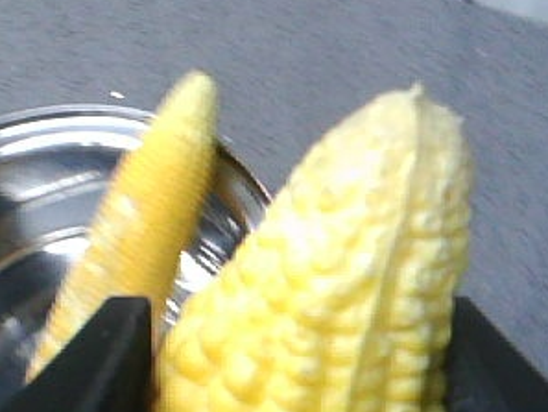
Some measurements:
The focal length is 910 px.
Q1. nearer the camera? the cob seen at (320, 368) or the spot at (257, 63)
A1. The cob seen at (320, 368) is the nearer one.

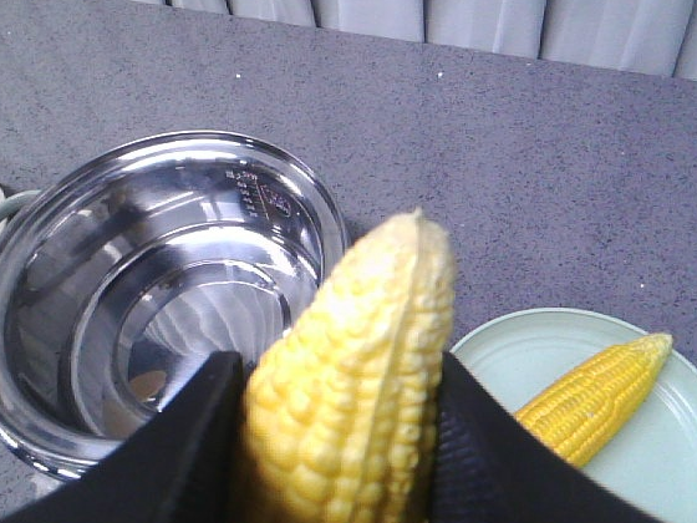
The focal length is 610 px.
Q2. nearer the camera? the shiny steel inner bowl seen at (123, 289) or the spot at (345, 233)
A2. The spot at (345, 233) is the nearer one.

